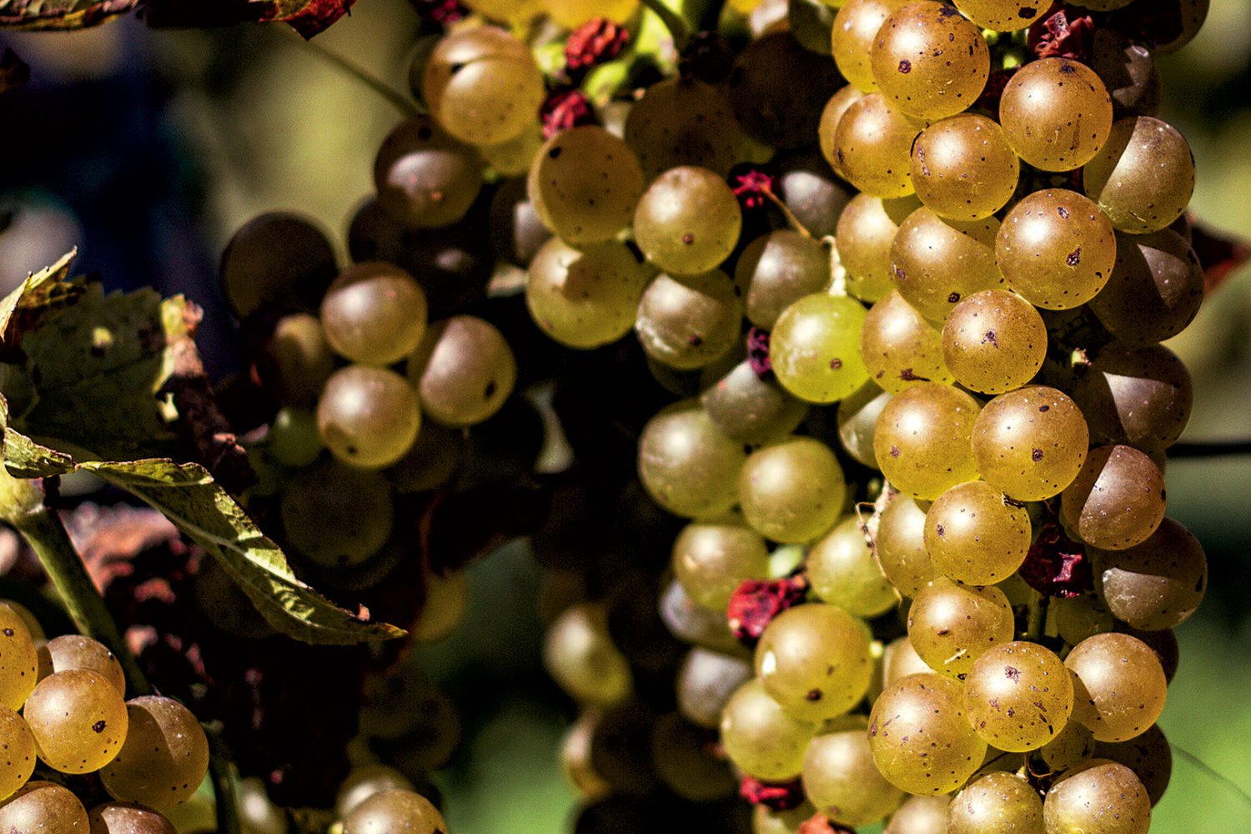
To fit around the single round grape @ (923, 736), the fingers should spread 13 mm.
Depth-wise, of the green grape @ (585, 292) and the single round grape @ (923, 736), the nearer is the single round grape.
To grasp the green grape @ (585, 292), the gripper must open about 16 mm.
